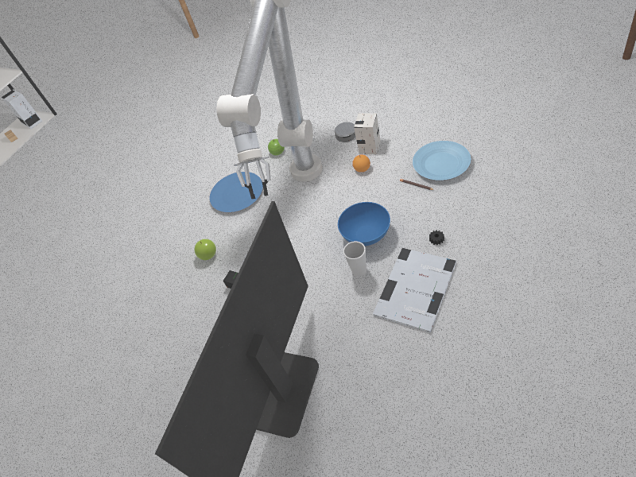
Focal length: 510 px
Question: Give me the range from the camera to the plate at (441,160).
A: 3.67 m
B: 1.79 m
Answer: B

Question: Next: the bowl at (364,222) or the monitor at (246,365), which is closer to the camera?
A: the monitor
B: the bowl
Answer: A

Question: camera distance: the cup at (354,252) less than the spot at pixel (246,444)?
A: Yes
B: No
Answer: B

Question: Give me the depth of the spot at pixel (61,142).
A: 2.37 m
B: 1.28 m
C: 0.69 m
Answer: A

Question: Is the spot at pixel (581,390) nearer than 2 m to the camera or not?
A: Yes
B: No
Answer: A

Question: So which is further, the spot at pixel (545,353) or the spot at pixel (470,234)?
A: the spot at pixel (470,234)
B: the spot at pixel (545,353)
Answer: A

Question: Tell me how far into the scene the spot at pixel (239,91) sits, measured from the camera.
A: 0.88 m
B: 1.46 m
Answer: B

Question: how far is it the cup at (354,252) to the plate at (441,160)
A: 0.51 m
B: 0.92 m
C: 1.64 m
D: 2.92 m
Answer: A

